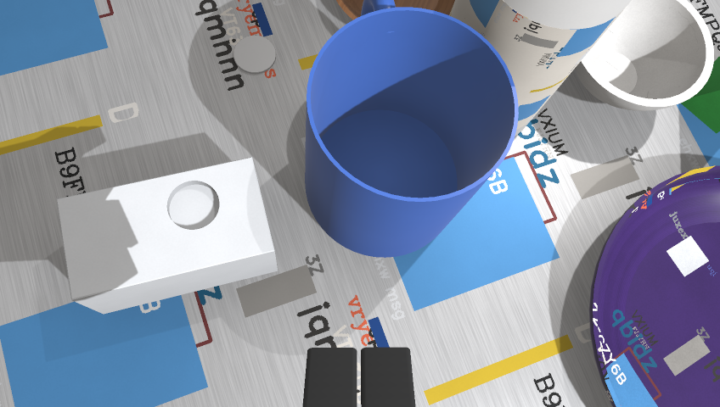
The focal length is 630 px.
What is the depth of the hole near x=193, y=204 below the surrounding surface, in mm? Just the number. 6
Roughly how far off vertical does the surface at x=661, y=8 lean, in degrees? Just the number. 20
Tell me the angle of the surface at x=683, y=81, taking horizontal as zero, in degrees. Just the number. 68
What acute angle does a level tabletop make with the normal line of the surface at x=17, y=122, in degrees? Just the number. 90
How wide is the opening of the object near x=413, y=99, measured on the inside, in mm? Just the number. 83
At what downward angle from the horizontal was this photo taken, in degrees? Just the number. 72
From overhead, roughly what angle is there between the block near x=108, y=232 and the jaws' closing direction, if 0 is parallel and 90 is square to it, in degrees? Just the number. 15
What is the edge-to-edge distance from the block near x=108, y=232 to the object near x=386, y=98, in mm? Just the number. 24
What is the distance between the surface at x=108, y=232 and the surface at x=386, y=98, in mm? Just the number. 157
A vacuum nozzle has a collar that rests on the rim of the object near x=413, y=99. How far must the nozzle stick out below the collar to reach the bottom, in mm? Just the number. 96
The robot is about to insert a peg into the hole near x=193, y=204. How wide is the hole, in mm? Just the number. 23
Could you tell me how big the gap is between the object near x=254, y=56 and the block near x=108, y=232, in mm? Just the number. 69
